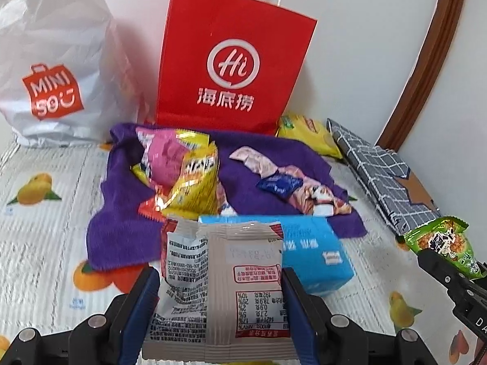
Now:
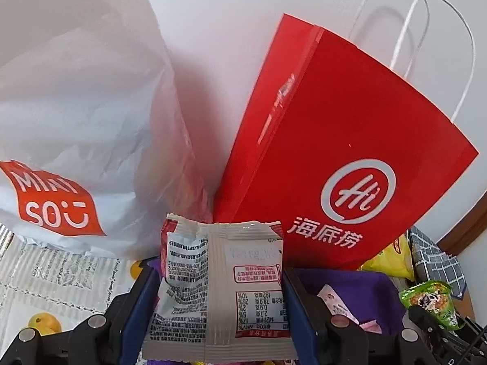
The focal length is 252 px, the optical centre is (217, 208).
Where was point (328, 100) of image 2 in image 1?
[189, 14]
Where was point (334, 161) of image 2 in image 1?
[206, 45]
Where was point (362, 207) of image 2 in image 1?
[240, 73]
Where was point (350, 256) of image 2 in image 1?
[254, 120]
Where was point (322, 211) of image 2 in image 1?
[213, 81]
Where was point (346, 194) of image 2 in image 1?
[224, 65]
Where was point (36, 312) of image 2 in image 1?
[35, 175]
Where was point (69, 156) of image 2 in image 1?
[69, 53]
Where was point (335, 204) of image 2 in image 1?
[220, 74]
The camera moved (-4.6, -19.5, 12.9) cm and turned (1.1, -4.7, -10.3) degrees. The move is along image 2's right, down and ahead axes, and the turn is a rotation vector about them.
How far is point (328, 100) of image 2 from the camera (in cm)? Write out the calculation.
Match in image 1: (189, 14)
Lens distortion: too large to triangulate
Depth ≈ 15.4 cm
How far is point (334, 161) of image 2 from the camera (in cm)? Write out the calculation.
Match in image 1: (206, 45)
Lens distortion: too large to triangulate
Depth ≈ 19.4 cm
